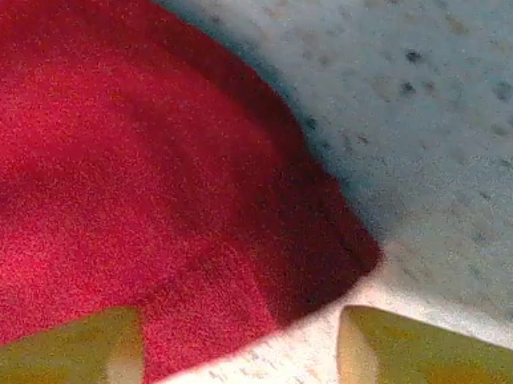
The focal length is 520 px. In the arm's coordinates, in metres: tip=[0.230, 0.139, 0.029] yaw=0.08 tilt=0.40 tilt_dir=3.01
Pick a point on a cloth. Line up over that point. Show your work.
Cloth: at (36, 153)
Where the gripper would land: (267, 283)
Offset right in the picture ≈ -0.055 m
Offset up in the picture ≈ 0.020 m
Picture right, in the arm's axes = (cos(yaw), sin(yaw)) = (cos(0.08), sin(0.08)) = (0.997, 0.080)
Picture up, in the arm's axes = (-sin(yaw), cos(yaw)) = (-0.080, 0.997)
Move = offset right · picture right + offset up · picture up = -0.055 · (0.997, 0.080) + 0.020 · (-0.080, 0.997) = (-0.056, 0.016) m
New position = tip + move = (0.230, 0.139) + (-0.056, 0.016) = (0.174, 0.155) m
Distance to move = √((-0.056)² + 0.016²) = 0.058 m
Lined up to begin with (within 0.02 m)? 0.058 ≥ 0.02, so no
